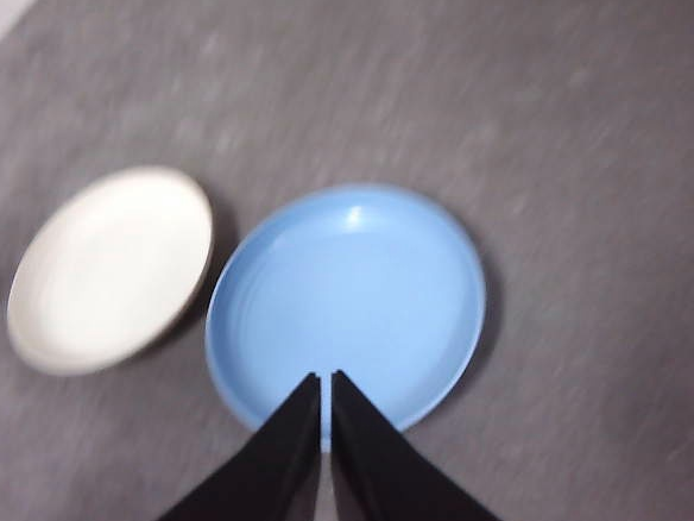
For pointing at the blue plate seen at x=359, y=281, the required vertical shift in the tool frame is down.
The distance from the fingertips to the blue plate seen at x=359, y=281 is 11.1 inches.
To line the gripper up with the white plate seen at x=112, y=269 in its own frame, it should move 7.5 inches to the left and 4.4 inches down.
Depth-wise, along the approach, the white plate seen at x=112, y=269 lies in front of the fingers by 13.6 inches.
